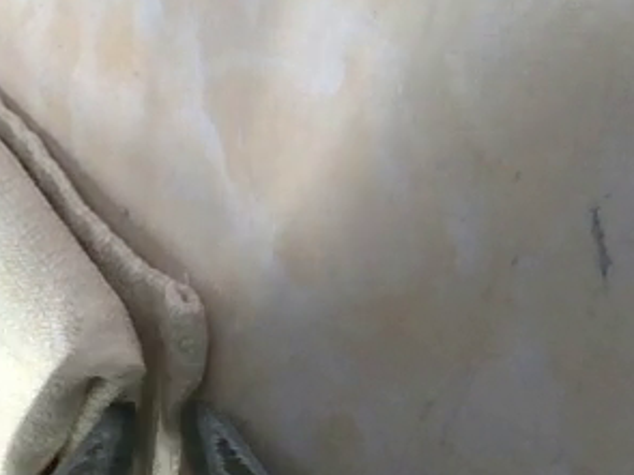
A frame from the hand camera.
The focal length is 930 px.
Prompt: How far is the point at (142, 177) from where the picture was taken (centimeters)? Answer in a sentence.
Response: From where the picture was taken, the point at (142, 177) is about 15.2 centimeters away.

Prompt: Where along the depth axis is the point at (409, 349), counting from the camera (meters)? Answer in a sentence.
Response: From the lens, the point at (409, 349) is about 0.113 meters away.

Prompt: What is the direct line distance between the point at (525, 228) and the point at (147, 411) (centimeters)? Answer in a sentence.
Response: The actual distance between the point at (525, 228) and the point at (147, 411) is close to 7.8 centimeters.

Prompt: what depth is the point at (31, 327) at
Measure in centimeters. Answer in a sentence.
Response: The camera sees the point at (31, 327) at a depth of 15.9 centimeters.

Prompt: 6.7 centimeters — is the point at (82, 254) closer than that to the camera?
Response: no

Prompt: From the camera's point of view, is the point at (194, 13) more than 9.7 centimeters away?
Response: yes

